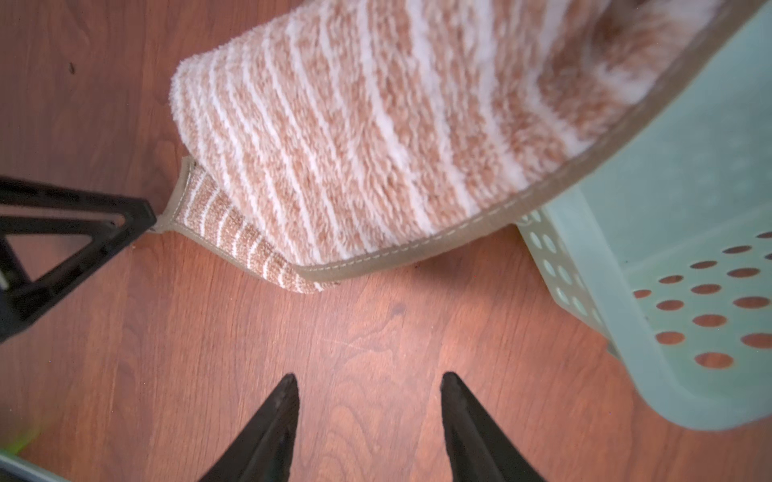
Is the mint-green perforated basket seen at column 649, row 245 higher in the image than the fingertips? Yes
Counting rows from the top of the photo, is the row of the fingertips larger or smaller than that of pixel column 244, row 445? Smaller
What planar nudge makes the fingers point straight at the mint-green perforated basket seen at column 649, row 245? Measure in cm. 15.2 cm right, 1.7 cm up
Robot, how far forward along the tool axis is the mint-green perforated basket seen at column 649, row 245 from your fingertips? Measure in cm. About 7.3 cm
